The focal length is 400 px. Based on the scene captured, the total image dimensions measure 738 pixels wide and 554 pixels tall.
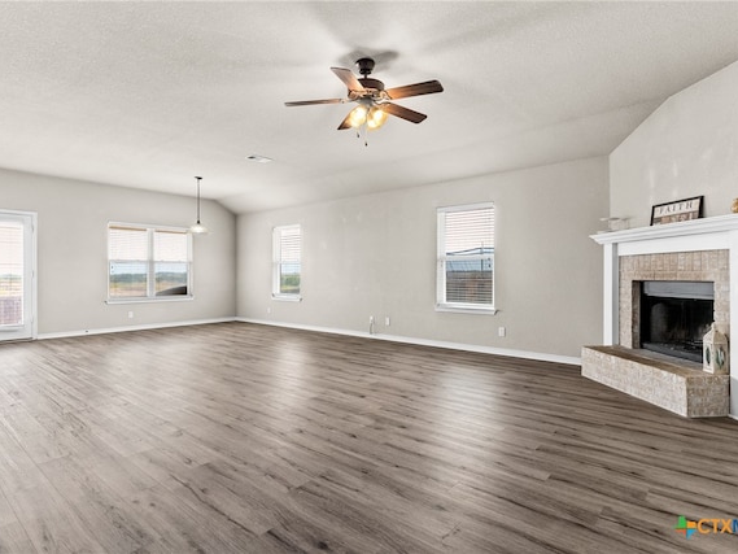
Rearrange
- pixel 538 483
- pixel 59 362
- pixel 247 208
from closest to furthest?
pixel 538 483 → pixel 59 362 → pixel 247 208

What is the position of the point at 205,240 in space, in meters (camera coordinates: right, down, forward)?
(-3.97, -0.88, 9.73)

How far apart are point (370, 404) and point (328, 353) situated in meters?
2.47

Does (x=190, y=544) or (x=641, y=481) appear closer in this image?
(x=190, y=544)

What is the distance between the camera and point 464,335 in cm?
636

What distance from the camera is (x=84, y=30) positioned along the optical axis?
2.87 meters

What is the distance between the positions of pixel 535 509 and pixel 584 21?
10.2 feet

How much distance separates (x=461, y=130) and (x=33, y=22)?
161 inches

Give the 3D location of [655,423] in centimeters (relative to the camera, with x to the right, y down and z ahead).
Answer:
(226, 116, 315)

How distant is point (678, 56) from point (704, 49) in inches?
6.3

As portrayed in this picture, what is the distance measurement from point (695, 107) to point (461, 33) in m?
2.50

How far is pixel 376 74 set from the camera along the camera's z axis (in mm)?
3545

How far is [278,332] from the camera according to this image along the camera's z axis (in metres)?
8.23

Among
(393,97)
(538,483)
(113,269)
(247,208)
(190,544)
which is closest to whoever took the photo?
(190,544)

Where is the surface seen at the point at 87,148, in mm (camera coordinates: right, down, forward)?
(-4017, -1834, 5714)

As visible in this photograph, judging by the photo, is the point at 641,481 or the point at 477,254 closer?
the point at 641,481

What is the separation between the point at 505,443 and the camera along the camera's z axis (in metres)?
2.80

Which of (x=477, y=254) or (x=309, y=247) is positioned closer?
(x=477, y=254)

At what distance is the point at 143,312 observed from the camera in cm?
864

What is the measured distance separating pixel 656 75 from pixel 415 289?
4.33 m

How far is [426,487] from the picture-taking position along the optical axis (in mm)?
2222

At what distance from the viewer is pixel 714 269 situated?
3.51 m

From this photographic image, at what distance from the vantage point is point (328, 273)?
835 cm
